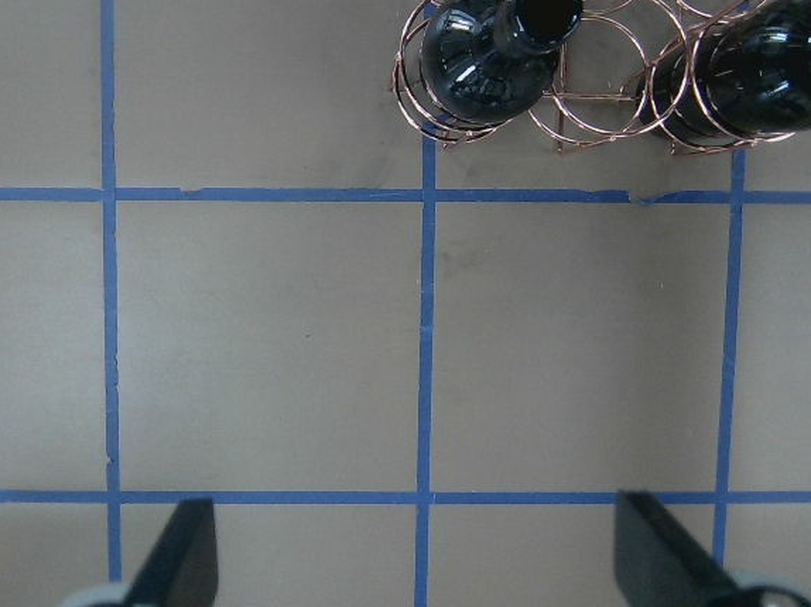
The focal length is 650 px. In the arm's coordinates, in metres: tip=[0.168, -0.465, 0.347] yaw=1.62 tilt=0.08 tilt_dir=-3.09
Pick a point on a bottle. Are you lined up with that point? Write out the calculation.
Bottle: pixel (489, 59)
Going straight down, the gripper lands at: (379, 335)
Error right in the picture ≈ 0.051 m
Error up in the picture ≈ 0.154 m
Picture right, in the arm's axes = (cos(yaw), sin(yaw)) = (cos(1.62), sin(1.62)) = (-0.049, 0.999)
Picture up, in the arm's axes = (-sin(yaw), cos(yaw)) = (-0.999, -0.049)
Move = error right × picture right + error up × picture up = 0.051 × (-0.049, 0.999) + 0.154 × (-0.999, -0.049) = (-0.156, 0.043) m
New position = tip + move = (0.168, -0.465) + (-0.156, 0.043) = (0.012, -0.422) m
Length of the move = √((-0.156)² + 0.043²) = 0.162 m
Lined up (within 0.02 m)? 0.162 ≥ 0.02, so no
